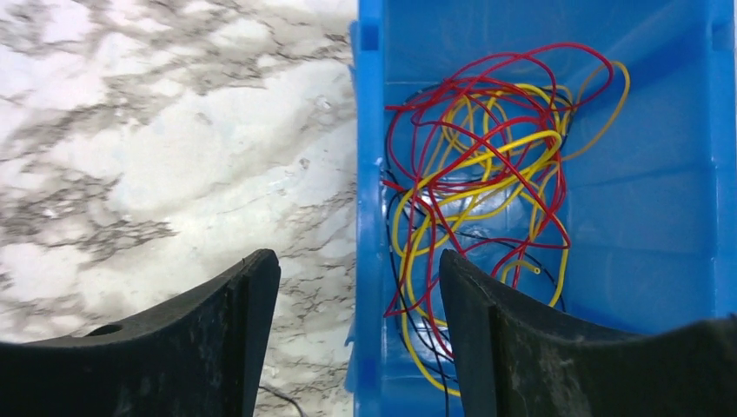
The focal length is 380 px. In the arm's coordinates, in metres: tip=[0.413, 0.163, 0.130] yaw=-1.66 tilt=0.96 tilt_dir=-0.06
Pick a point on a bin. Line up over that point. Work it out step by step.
Bin: pixel (660, 217)
Where the gripper would land: (357, 258)
Gap right in the image ≈ 0.137 m
Gap up in the image ≈ 0.016 m
Image right, in the arm's axes = (cos(yaw), sin(yaw)) = (cos(-1.66), sin(-1.66)) = (-0.089, -0.996)
Image up, in the arm's axes = (-sin(yaw), cos(yaw)) = (0.996, -0.089)
Move = gap right × image right + gap up × image up = 0.137 × (-0.089, -0.996) + 0.016 × (0.996, -0.089) = (0.004, -0.138) m
Goal = tip + move = (0.413, 0.163) + (0.004, -0.138) = (0.417, 0.025) m
Distance to move = √(0.004² + (-0.138)²) = 0.138 m
Already lined up (within 0.02 m)? 0.138 ≥ 0.02, so no
